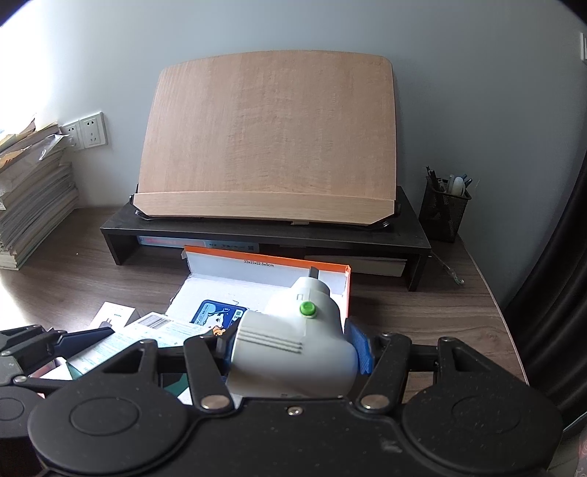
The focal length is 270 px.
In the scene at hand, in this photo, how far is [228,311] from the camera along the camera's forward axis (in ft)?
0.951

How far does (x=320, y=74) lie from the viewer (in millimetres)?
336

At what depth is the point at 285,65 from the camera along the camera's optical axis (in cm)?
33.9

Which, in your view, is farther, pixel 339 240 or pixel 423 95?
pixel 423 95

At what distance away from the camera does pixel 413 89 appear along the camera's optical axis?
374mm

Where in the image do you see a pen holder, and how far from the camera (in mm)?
(444, 213), 426 mm

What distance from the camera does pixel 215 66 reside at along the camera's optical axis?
349 mm

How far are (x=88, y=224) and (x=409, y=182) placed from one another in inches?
28.38

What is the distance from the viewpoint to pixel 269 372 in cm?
9.3

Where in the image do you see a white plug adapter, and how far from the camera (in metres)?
(301,327), 0.107 metres

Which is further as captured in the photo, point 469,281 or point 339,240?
point 469,281

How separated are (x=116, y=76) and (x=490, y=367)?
688mm

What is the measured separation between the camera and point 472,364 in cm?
7.1

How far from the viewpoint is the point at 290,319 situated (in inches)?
4.33

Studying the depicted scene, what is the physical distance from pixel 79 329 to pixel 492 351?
1.842 feet

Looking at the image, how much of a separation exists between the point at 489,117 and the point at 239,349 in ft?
1.836

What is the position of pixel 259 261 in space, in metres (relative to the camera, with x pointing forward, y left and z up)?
(0.349, 0.046, -0.005)

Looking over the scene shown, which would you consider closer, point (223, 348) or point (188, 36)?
point (223, 348)

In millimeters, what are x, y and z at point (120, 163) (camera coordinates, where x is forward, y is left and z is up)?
(518, 407, 219)
